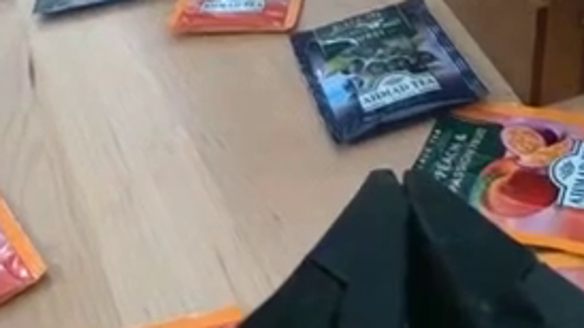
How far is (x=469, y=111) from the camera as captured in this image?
267 millimetres

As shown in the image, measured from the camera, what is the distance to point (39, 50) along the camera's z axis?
1.158 feet

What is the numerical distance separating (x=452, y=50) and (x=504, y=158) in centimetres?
6.4

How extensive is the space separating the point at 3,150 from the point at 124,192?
0.221 ft

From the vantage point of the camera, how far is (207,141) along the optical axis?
28.3 cm

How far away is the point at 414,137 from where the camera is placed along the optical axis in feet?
0.868

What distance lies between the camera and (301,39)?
316 mm

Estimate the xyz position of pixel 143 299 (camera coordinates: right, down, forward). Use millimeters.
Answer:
(-48, 43, 236)

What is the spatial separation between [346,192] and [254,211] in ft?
0.110

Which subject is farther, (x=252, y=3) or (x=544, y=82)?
(x=252, y=3)

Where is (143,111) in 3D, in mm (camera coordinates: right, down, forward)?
(-63, -23, 304)

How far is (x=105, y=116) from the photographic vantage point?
0.307m

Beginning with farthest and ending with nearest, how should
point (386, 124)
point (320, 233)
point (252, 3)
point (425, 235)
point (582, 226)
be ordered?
1. point (252, 3)
2. point (386, 124)
3. point (320, 233)
4. point (582, 226)
5. point (425, 235)

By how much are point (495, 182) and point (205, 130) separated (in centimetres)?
11.9

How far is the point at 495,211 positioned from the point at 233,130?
0.366 feet

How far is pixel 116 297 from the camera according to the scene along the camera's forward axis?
0.783 feet

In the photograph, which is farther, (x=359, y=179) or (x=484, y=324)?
(x=359, y=179)

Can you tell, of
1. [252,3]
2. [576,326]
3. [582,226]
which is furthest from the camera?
[252,3]

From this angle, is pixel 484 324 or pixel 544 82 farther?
pixel 544 82

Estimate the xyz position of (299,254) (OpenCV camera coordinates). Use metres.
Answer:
(0.003, 0.030, 0.238)

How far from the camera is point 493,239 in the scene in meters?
0.081

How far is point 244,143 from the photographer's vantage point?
28.0 centimetres

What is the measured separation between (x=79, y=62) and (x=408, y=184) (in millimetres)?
269
